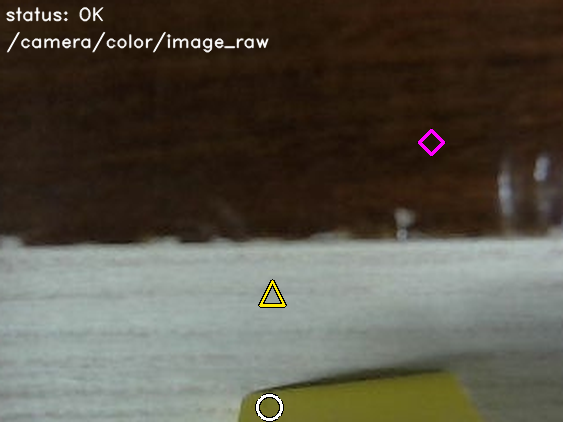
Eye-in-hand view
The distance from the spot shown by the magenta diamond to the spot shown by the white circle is 9.9 centimeters.
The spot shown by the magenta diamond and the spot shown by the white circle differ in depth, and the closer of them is the spot shown by the magenta diamond.
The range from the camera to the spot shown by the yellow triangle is 17.0 centimeters.
